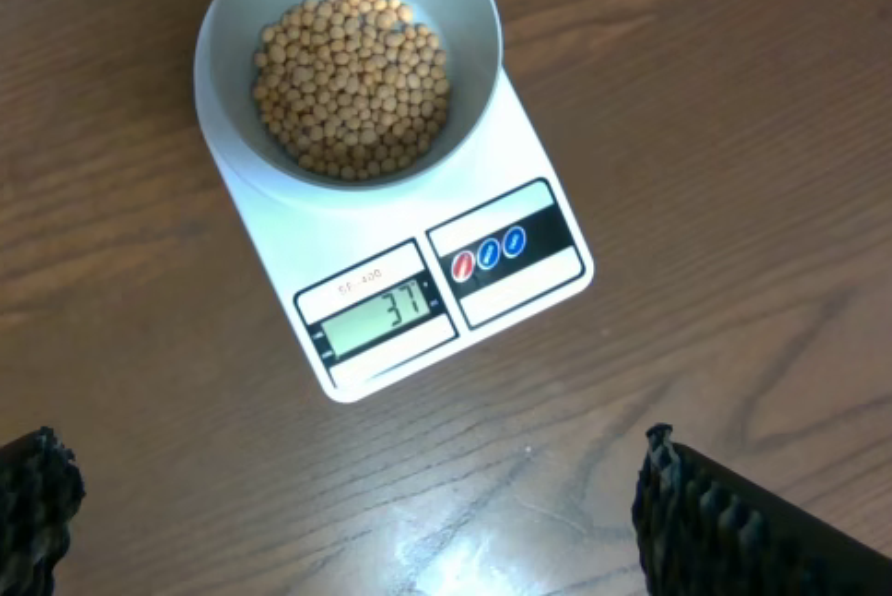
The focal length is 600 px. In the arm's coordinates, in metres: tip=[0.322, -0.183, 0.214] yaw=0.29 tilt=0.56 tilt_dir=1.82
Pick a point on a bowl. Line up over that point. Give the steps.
Bowl: pixel (231, 24)
Where the gripper would land: (347, 374)
Error right in the picture ≈ -0.051 m
Error up in the picture ≈ 0.150 m
Picture right, in the arm's axes = (cos(yaw), sin(yaw)) = (cos(0.29), sin(0.29)) = (0.958, 0.286)
Picture up, in the arm's axes = (-sin(yaw), cos(yaw)) = (-0.286, 0.958)
Move = error right · picture right + error up · picture up = -0.051 · (0.958, 0.286) + 0.150 · (-0.286, 0.958) = (-0.092, 0.129) m
New position = tip + move = (0.322, -0.183) + (-0.092, 0.129) = (0.230, -0.054) m
Length of the move = √((-0.092)² + 0.129²) = 0.158 m
Lined up already (within 0.02 m)? 0.158 ≥ 0.02, so no
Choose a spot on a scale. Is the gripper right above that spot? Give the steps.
Scale: pixel (323, 244)
Where the gripper would land: (347, 374)
Error right in the picture ≈ -0.012 m
Error up in the picture ≈ 0.063 m
Picture right, in the arm's axes = (cos(yaw), sin(yaw)) = (cos(0.29), sin(0.29)) = (0.958, 0.286)
Picture up, in the arm's axes = (-sin(yaw), cos(yaw)) = (-0.286, 0.958)
Move = error right · picture right + error up · picture up = -0.012 · (0.958, 0.286) + 0.063 · (-0.286, 0.958) = (-0.030, 0.057) m
New position = tip + move = (0.322, -0.183) + (-0.030, 0.057) = (0.292, -0.126) m
Length of the move = √((-0.030)² + 0.057²) = 0.064 m
Lined up (within 0.02 m)? 0.064 ≥ 0.02, so no
